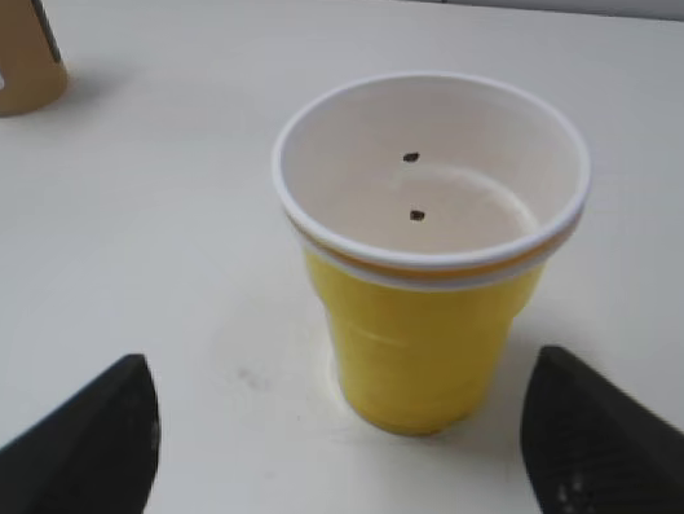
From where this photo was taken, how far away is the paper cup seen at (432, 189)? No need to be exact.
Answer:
It's roughly 0.18 m from the lens.
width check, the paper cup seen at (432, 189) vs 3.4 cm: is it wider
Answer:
Yep
